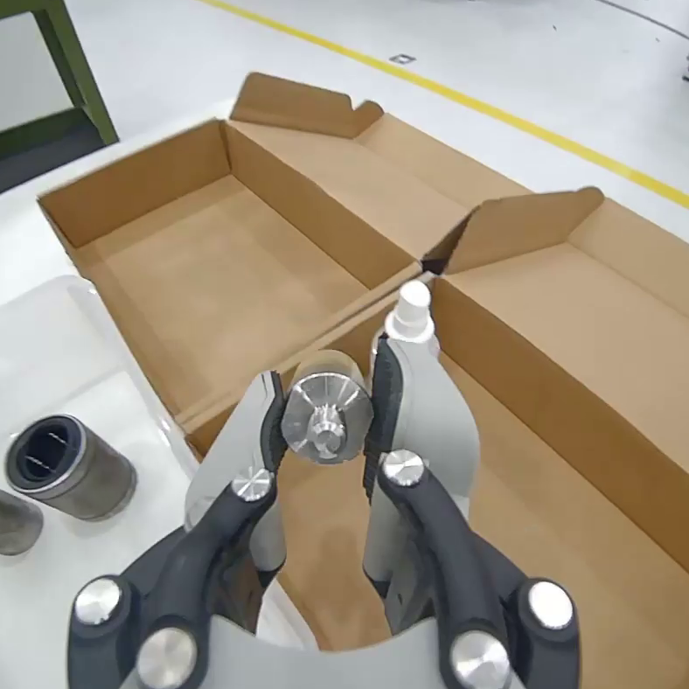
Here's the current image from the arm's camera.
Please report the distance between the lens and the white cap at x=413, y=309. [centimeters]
Roughly 20.7 cm.

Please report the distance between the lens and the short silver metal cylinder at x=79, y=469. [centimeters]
Roughly 24.8 cm.

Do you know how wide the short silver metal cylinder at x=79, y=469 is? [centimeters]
5.1 cm wide.

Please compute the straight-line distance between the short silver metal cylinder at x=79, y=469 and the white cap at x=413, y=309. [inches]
About 8.5 in apart.

